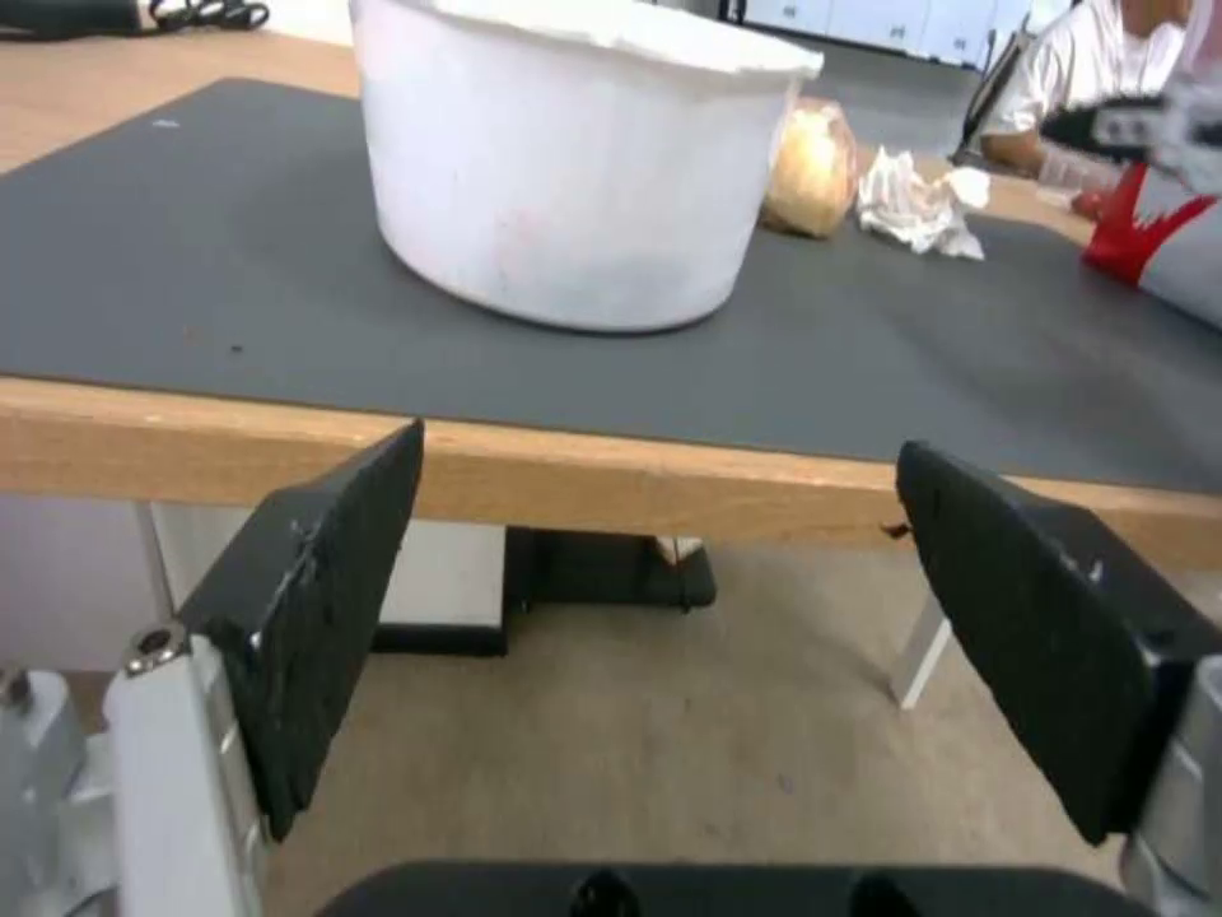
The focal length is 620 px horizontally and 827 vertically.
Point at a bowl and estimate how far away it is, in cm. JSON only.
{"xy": [573, 167], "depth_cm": 22.1}
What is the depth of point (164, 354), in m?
0.204
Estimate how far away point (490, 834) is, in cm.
92.2
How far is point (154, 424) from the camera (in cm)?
18.5
